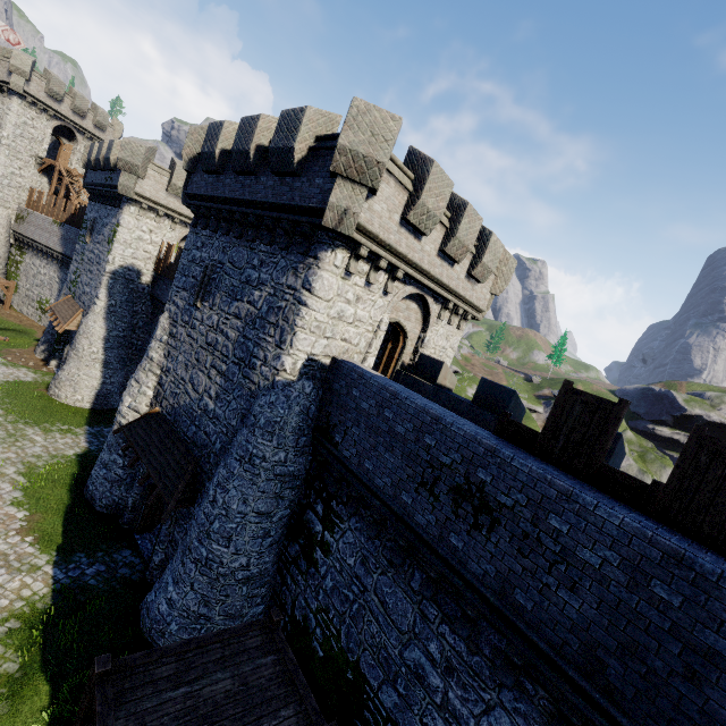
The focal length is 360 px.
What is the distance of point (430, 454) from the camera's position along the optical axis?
27.2 ft

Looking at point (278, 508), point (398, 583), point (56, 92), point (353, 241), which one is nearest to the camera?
point (398, 583)

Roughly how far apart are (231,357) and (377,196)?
7154 mm

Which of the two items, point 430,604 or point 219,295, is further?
point 219,295

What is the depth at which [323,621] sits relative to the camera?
10.4m

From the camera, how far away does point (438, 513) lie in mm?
7855

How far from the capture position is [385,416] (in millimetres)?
9586

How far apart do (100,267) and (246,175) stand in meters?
17.5

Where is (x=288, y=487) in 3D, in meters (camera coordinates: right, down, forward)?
(-2.34, 3.92, 11.45)

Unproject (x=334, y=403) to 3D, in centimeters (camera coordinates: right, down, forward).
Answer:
(-90, 125, 1130)

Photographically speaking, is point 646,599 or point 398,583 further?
point 398,583

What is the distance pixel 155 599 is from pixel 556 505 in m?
12.3

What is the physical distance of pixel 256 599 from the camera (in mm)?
11656

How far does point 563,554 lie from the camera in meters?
6.00

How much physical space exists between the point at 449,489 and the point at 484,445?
1265 millimetres

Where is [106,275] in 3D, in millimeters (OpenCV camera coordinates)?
(-16611, -5684, 23469)

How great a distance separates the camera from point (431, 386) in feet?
44.8

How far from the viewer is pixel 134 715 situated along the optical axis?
681 centimetres

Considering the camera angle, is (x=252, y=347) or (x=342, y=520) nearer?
(x=342, y=520)

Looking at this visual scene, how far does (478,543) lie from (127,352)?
26905 mm

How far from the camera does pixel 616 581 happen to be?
543 cm

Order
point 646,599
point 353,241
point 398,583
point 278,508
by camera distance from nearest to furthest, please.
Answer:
point 646,599, point 398,583, point 353,241, point 278,508

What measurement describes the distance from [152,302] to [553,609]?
27565mm
